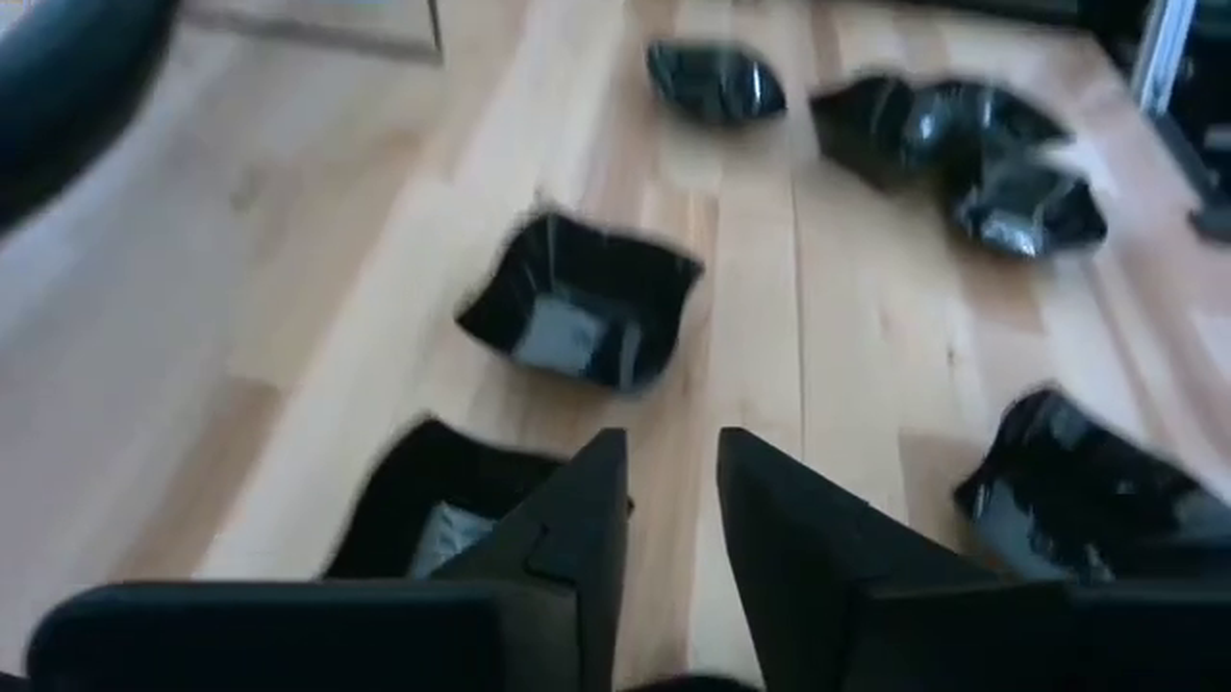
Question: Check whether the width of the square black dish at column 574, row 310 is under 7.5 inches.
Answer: yep

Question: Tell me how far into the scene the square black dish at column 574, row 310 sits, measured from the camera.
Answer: 30.6 centimeters

